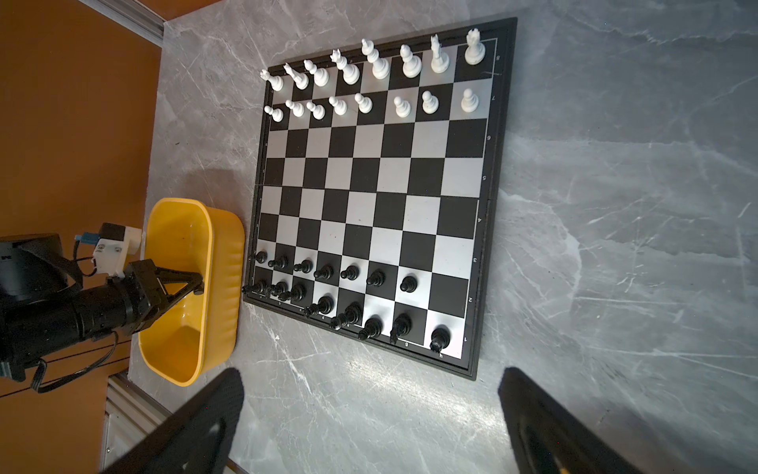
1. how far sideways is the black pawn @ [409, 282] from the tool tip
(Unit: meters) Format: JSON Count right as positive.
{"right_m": 0.042}
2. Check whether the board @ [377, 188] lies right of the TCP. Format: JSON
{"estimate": true}
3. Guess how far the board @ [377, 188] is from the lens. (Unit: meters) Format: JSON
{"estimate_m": 0.298}
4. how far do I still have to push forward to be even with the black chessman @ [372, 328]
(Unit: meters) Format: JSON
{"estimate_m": 0.147}
